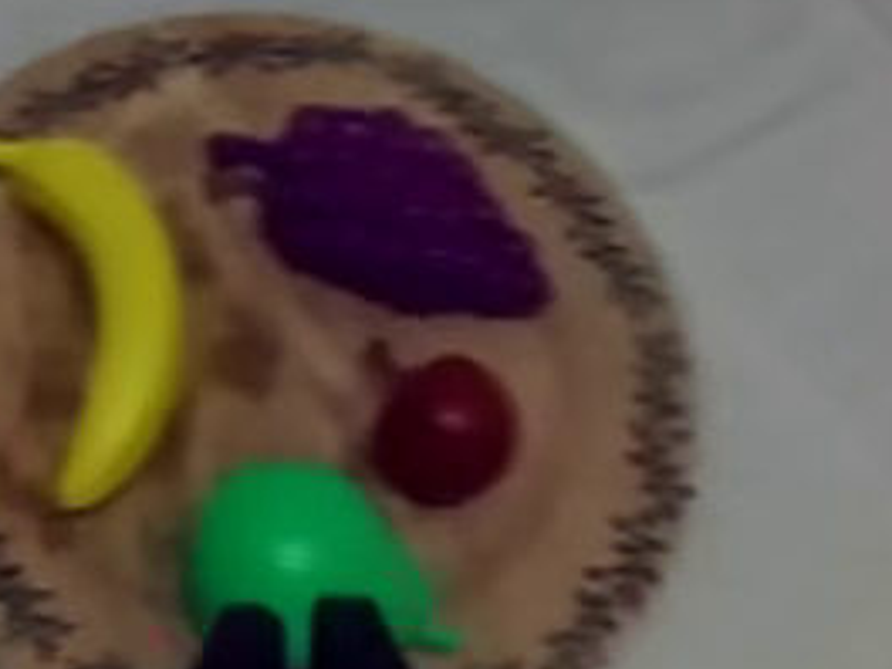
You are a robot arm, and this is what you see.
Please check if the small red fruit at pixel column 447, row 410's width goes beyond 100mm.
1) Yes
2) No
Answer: 2
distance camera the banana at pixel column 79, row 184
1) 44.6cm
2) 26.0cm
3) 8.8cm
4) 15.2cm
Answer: 1
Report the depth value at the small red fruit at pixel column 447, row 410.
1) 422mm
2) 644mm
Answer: 1
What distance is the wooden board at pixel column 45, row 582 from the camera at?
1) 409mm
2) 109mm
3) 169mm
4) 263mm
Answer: 1
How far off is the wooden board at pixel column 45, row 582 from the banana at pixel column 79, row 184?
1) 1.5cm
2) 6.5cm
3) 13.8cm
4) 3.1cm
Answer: 3
